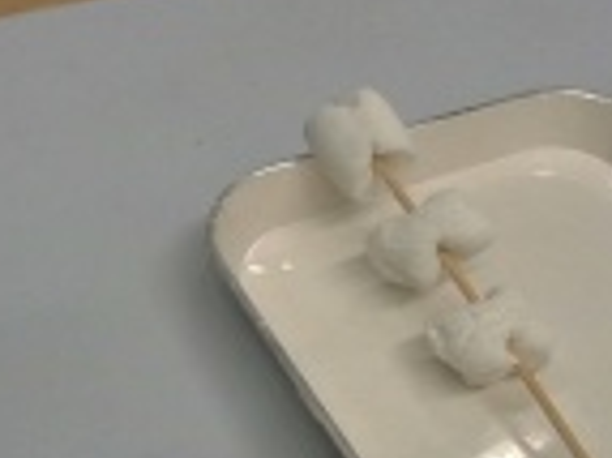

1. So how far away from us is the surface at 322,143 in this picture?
26.4 centimeters.
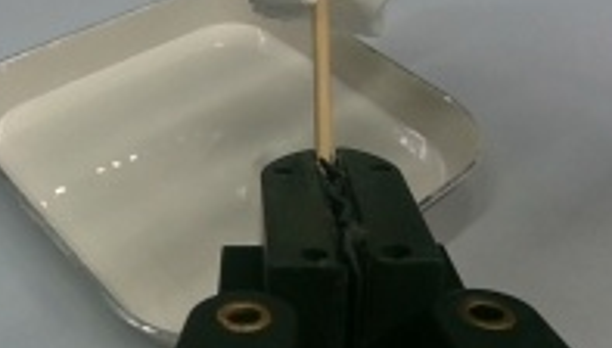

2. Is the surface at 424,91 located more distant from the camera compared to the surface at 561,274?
Yes.
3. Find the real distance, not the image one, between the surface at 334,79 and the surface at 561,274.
12.1 centimeters.
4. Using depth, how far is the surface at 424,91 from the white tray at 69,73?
14.3 centimeters.
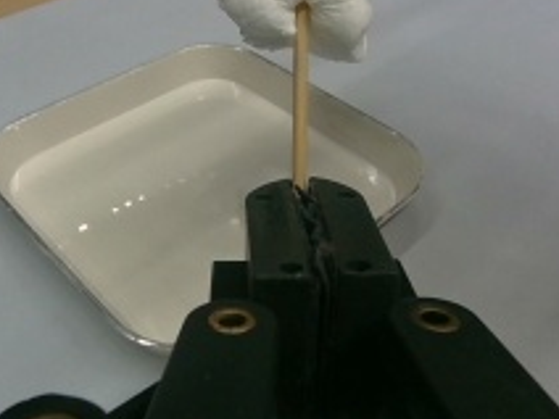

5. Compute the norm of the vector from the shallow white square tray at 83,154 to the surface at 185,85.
7.2 centimeters.
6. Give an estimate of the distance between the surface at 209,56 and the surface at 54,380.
19.0 centimeters.
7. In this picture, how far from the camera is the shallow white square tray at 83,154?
26.7 centimeters.
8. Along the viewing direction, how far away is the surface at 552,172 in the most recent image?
27.8 centimeters.
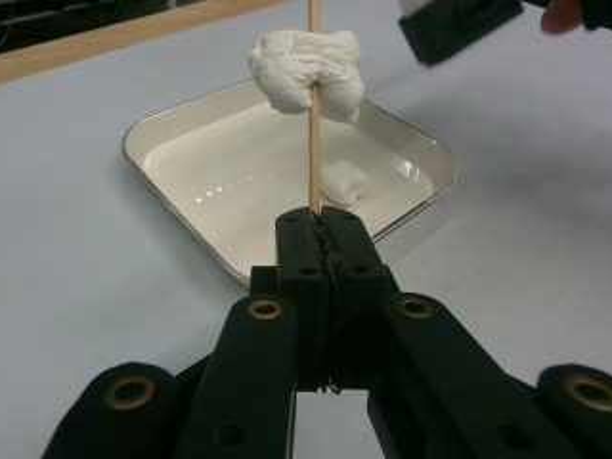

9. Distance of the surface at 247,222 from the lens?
21.9 centimeters.
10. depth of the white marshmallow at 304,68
12.8 centimeters.
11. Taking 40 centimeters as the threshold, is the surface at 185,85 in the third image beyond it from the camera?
No.
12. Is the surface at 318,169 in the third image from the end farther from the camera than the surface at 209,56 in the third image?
No.
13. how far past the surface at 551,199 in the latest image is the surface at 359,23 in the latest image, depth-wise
15.1 centimeters.
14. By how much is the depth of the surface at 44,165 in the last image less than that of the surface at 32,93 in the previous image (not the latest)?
6.5 centimeters.
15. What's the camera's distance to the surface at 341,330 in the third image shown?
7.9 centimeters.
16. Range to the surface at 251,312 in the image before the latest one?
7.4 centimeters.
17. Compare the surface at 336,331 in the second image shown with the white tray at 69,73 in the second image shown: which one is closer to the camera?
The surface at 336,331 in the second image shown.
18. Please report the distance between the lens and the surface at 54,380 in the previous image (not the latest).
18.8 centimeters.
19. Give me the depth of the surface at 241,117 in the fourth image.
28.3 centimeters.
